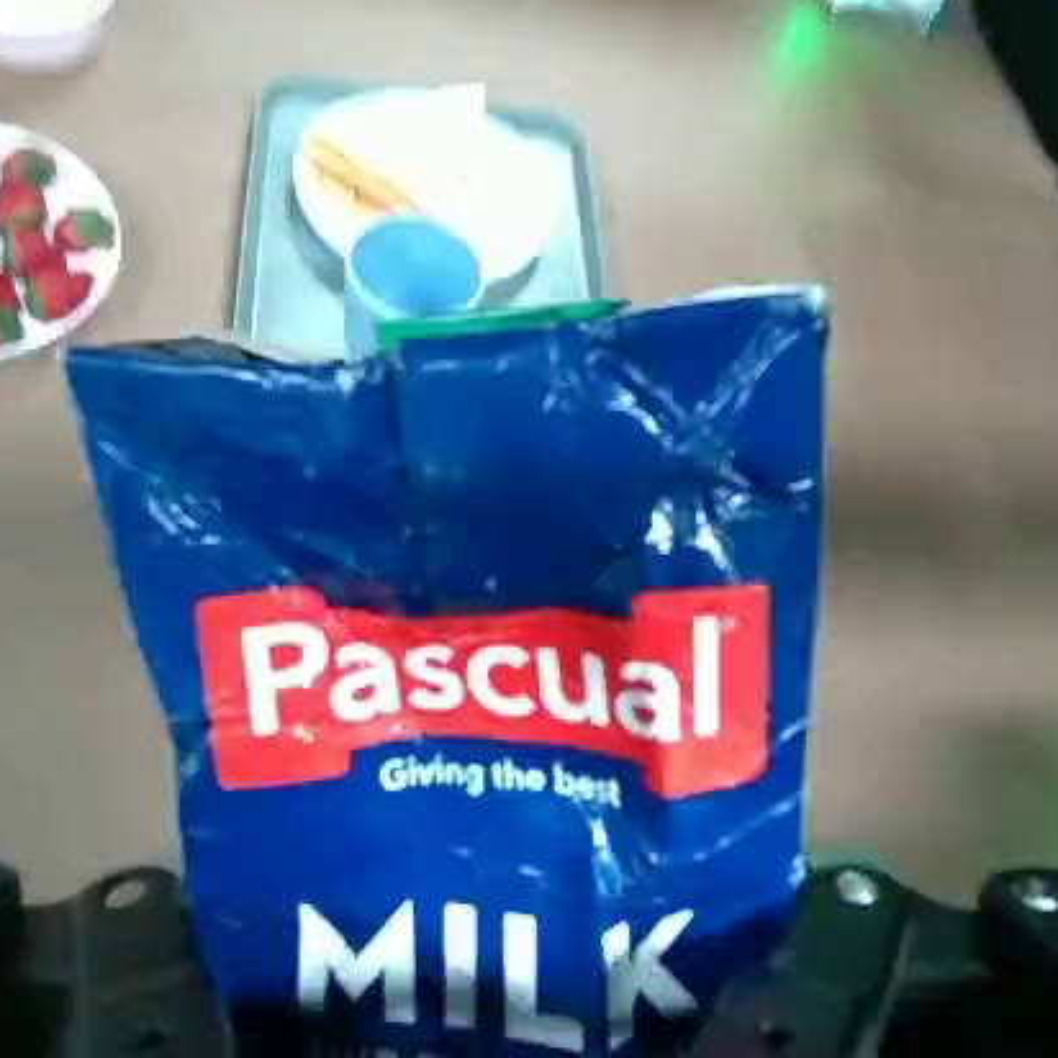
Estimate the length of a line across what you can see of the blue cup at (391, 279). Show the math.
Real span: about 8.1 cm
Endpoints: (344, 301), (468, 245)
Apparent span = sqrt((468 - 344)^2 + (301 - 245)^2) = 136 px
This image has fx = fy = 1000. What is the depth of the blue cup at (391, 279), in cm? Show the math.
Distance from the camera = focal length * real span / apparent span = 1000 * 8.1 / 136 = 59.6 cm
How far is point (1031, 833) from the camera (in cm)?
61.7
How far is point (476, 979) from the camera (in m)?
0.09
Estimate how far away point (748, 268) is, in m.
0.80
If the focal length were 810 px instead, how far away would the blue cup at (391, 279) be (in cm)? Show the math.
Distance from the camera = focal length * real span / apparent span = 810 * 8.1 / 136 = 48.2 cm
